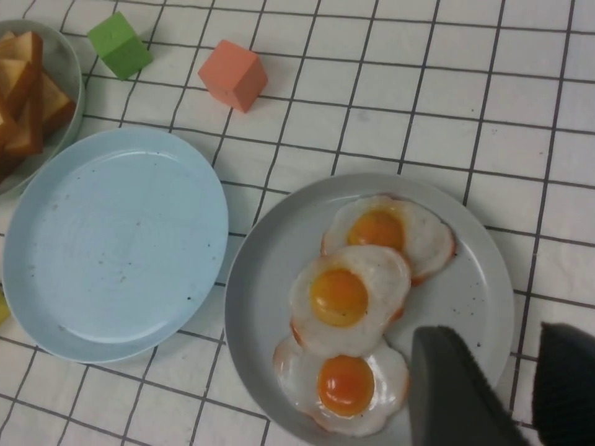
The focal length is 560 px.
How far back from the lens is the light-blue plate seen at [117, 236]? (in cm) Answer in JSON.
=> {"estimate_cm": 45.2}
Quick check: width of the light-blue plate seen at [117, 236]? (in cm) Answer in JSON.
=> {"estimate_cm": 18.6}
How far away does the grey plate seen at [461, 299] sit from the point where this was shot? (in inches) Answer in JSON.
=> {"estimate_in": 14.5}
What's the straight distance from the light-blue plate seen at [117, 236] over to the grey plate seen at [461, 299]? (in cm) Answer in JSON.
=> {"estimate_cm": 26.5}
